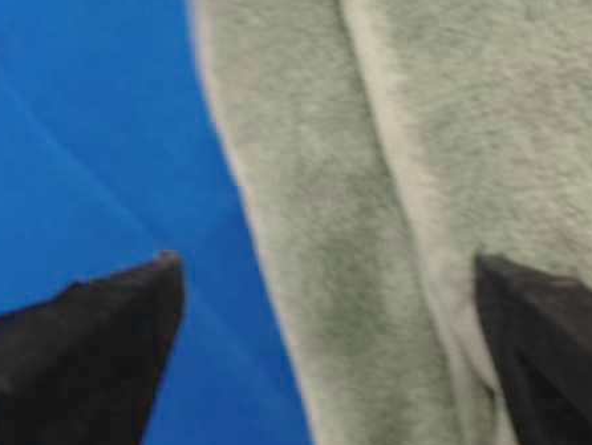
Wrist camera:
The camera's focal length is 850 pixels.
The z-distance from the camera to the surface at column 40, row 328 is 11.1 centimetres.
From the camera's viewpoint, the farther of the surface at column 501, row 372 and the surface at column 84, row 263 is the surface at column 84, row 263.
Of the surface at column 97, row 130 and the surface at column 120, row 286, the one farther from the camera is the surface at column 97, row 130.
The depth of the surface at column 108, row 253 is 21.9 centimetres.
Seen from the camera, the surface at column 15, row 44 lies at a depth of 21.5 centimetres.
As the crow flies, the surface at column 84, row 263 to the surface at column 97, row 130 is 3.6 centimetres.
